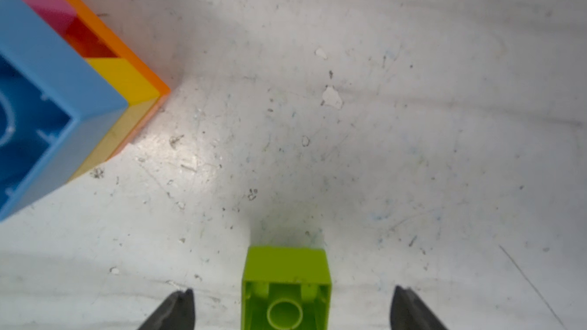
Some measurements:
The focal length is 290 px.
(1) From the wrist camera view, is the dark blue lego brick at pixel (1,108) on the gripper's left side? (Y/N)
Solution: Y
